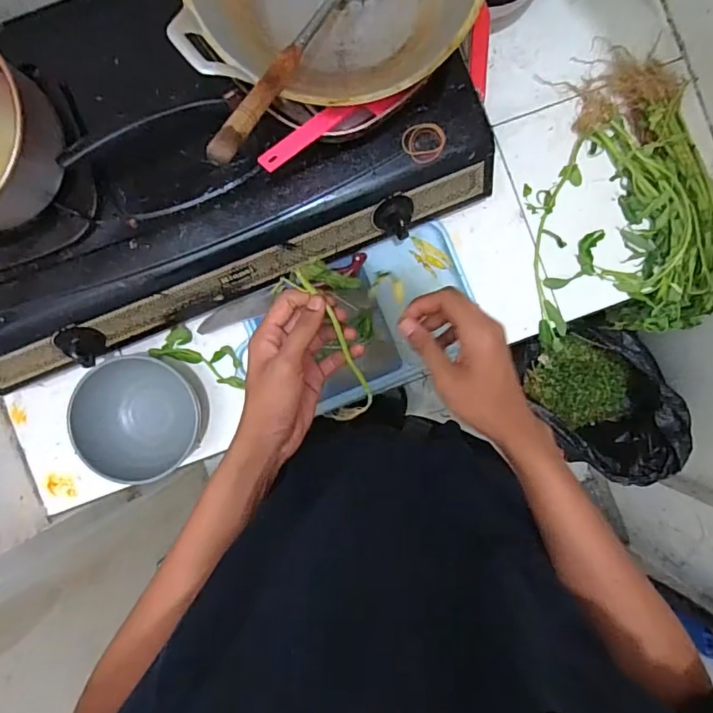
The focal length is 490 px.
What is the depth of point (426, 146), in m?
0.572
